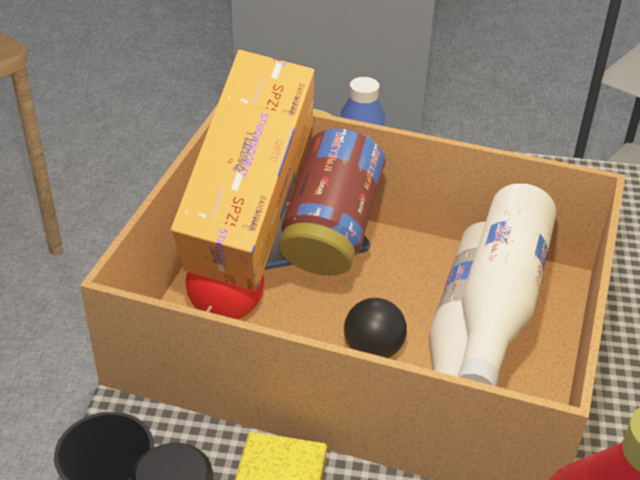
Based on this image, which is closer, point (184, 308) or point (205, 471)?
point (205, 471)

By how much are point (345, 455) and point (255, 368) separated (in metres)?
0.110

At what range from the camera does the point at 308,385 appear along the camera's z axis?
0.756 metres

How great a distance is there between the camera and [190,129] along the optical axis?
7.560ft

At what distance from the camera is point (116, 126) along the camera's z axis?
2307mm

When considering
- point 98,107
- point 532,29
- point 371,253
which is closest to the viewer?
point 371,253

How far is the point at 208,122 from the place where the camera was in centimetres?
94.7

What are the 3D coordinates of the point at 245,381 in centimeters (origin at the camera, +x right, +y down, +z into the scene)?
(-6.0, 11.4, 77.8)

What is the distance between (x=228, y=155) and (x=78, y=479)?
0.908ft

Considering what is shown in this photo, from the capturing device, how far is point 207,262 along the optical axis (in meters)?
0.809

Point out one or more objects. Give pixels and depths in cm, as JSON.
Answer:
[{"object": "ball", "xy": [375, 327], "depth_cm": 83.4}, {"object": "jar", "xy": [332, 202], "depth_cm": 83.8}]

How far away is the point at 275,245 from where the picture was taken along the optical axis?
2.907 ft

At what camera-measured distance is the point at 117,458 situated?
0.734 meters

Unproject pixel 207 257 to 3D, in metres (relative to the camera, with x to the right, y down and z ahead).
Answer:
(-0.093, 0.014, 0.797)

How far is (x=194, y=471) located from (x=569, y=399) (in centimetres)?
36.7

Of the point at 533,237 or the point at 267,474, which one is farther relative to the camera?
the point at 533,237

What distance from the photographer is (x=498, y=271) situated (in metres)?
0.793

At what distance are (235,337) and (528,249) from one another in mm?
262
